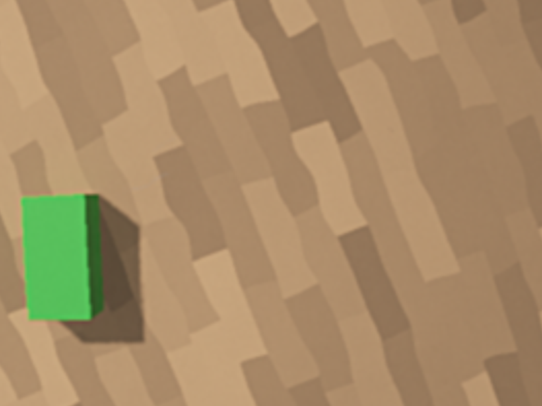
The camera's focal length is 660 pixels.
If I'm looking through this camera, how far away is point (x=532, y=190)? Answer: ~352 millimetres.
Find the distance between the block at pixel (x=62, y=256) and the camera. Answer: ~319 millimetres.
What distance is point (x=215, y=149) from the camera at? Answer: ~349 millimetres.
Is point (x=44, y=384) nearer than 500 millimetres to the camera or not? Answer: Yes.
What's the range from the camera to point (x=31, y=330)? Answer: ~349 millimetres.
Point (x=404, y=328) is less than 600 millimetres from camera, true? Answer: Yes.
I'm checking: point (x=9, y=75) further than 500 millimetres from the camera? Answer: No.
